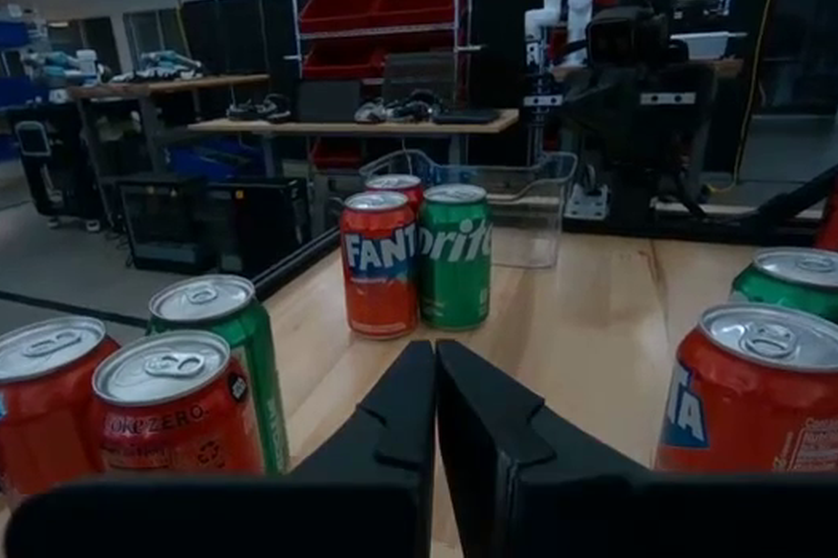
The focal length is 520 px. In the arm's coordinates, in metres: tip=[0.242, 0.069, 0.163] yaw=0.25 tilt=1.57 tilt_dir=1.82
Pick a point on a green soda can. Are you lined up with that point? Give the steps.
Green soda can: pixel (819, 281)
Spot straight below the gripper: below the picture
Gap right in the picture ≈ 0.205 m
Gap up in the picture ≈ 0.139 m
Picture right, in the arm's axes = (cos(yaw), sin(yaw)) = (cos(0.25), sin(0.25)) = (0.969, 0.247)
Picture up, in the arm's axes = (-sin(yaw), cos(yaw)) = (-0.247, 0.969)
Move = gap right × picture right + gap up × picture up = 0.205 × (0.969, 0.247) + 0.139 × (-0.247, 0.969) = (0.164, 0.185) m
Target = tip + move = (0.242, 0.069) + (0.164, 0.185) = (0.406, 0.254) m
Distance to move = √(0.164² + 0.185²) = 0.247 m
Lined up (within 0.02 m)? 0.247 ≥ 0.02, so no
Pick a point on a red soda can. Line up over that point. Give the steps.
Red soda can: pixel (375, 223)
Spot straight below the gripper: below the picture
Gap right in the picture ≈ -0.016 m
Gap up in the picture ≈ 0.309 m
Picture right, in the arm's axes = (cos(yaw), sin(yaw)) = (cos(0.25), sin(0.25)) = (0.969, 0.247)
Picture up, in the arm's axes = (-sin(yaw), cos(yaw)) = (-0.247, 0.969)
Move = gap right × picture right + gap up × picture up = -0.016 × (0.969, 0.247) + 0.309 × (-0.247, 0.969) = (-0.092, 0.295) m
Target = tip + move = (0.242, 0.069) + (-0.092, 0.295) = (0.150, 0.364) m
Distance to move = √((-0.092)² + 0.295²) = 0.309 m
Lined up to begin with (within 0.02 m)? 0.309 ≥ 0.02, so no
